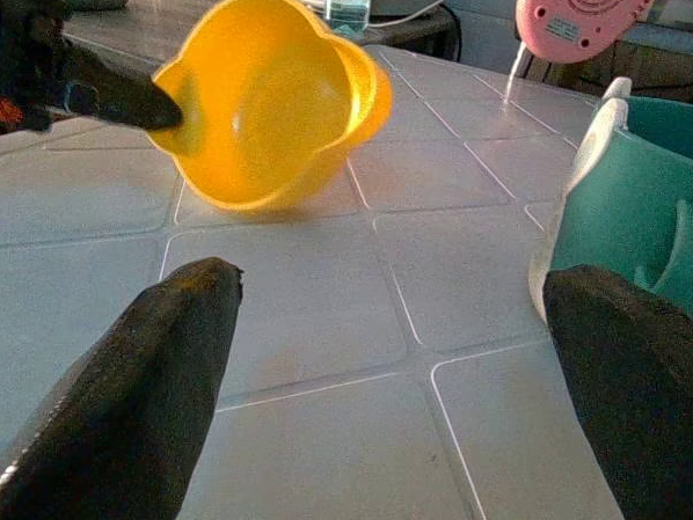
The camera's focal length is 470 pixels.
Q: Is the camera more than 16 cm away from point (197, 266)? (yes/no)
A: no
Q: Tell me the distance from the viewpoint to point (538, 277). Answer in centimeters.
A: approx. 20.3 cm
Q: How far is point (53, 247) located from point (614, 6)? Answer in centimeters.
A: approx. 56.4 cm
Q: what depth is point (236, 43) at
Answer in centimeters.
A: approx. 24.4 cm
Q: I'd like to know the distance between point (197, 266) and point (236, 43). Answer in centimeters.
A: approx. 19.6 cm
Q: Tell me if point (599, 287) is farther away than point (631, 27). (yes/no)
A: no
